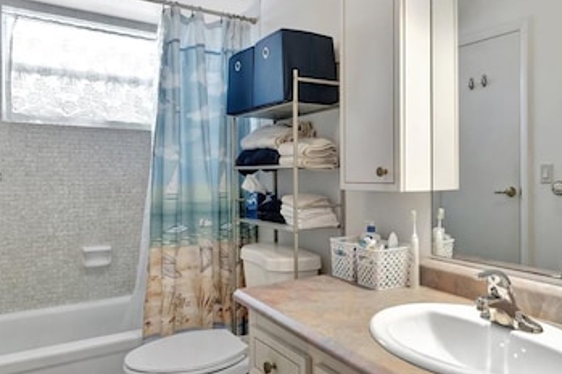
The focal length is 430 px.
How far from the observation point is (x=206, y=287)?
2.36 meters

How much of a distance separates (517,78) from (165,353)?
1.81 meters

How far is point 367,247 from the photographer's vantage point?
4.75ft

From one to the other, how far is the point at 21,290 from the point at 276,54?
2.12m

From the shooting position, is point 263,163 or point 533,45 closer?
point 533,45

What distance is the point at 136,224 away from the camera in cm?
298

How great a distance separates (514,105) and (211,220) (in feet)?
5.47

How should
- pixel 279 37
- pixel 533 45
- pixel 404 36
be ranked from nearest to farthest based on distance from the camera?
1. pixel 533 45
2. pixel 404 36
3. pixel 279 37

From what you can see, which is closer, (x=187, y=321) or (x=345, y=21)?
(x=345, y=21)

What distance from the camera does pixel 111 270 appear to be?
2.93 meters

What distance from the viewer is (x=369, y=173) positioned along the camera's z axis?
1.47m

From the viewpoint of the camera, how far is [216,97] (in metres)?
2.46

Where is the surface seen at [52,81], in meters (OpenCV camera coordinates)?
(-1.36, -0.64, 2.65)

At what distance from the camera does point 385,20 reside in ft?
4.56

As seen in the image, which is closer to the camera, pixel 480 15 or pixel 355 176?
pixel 480 15

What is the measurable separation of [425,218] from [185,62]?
1.60 m

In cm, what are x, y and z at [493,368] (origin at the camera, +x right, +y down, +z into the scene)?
(52, 44, 100)

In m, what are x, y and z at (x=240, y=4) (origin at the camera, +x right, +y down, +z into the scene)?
(-0.23, -1.09, 2.53)

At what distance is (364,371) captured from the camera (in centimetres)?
87

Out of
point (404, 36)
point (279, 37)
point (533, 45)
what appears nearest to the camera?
point (533, 45)

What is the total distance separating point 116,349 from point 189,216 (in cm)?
75

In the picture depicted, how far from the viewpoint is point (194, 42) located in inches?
94.6

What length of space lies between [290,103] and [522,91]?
0.92m
